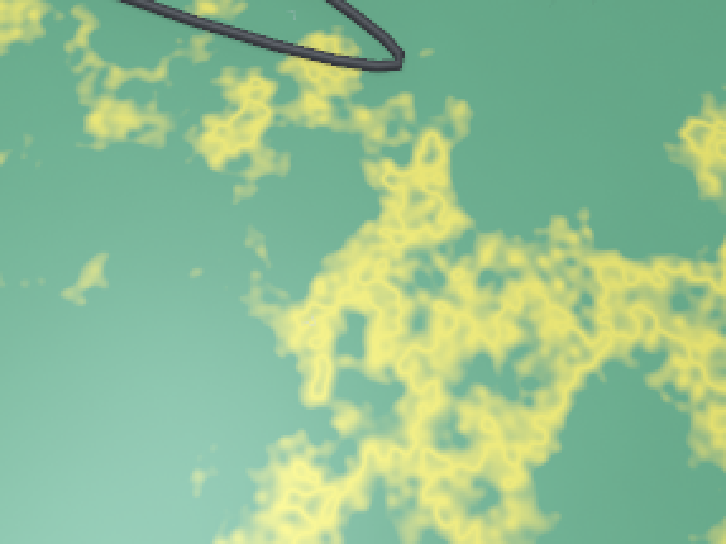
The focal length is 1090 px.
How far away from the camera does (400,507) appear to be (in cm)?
26.0

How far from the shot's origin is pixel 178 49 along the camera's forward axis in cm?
30.0

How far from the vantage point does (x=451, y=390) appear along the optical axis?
272 mm

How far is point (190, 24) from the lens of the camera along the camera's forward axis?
301mm

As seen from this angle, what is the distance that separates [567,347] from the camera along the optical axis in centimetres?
27.8

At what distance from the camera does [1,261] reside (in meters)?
0.27

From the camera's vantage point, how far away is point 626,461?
0.883 ft
